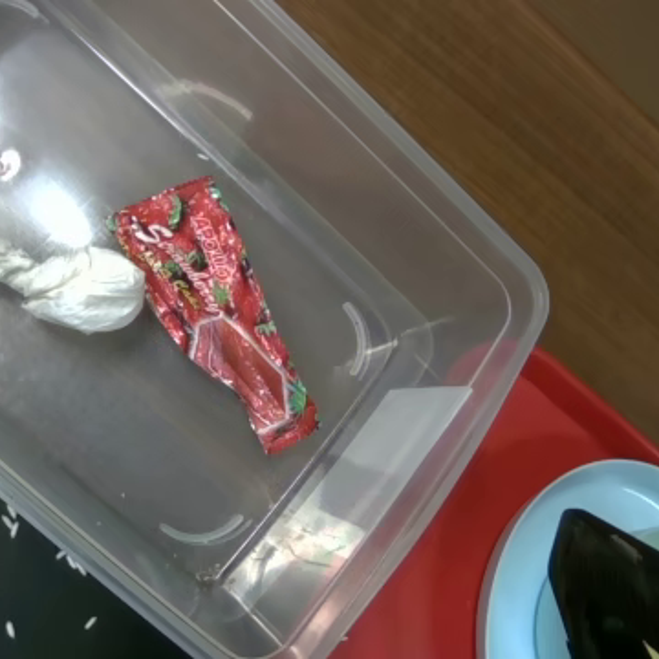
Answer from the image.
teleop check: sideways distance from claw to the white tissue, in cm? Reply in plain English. Roughly 7.7cm to the left for the white tissue.
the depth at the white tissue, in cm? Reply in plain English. Roughly 24.5cm.
